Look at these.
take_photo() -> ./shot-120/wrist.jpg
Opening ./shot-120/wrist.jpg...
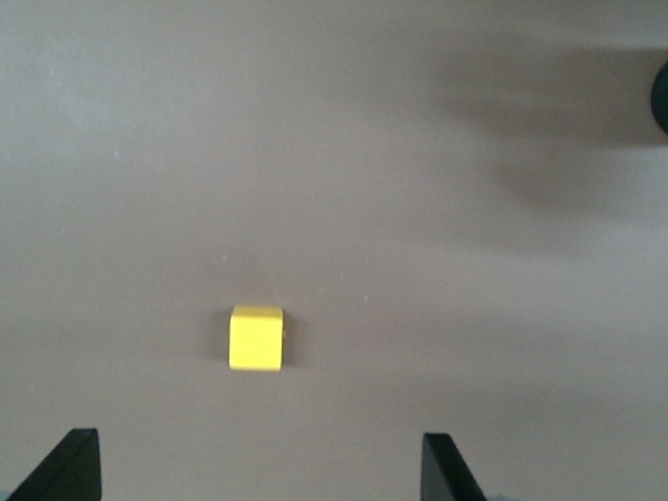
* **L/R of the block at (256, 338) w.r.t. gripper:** left
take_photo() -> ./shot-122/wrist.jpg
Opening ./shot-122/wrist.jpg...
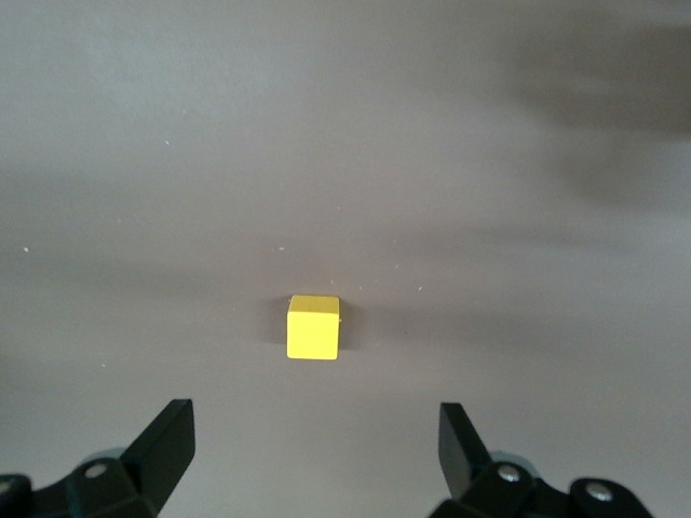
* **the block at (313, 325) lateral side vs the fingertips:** left
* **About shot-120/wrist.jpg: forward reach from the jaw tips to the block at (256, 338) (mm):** 352
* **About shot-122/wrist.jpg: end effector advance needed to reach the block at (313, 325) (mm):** 237
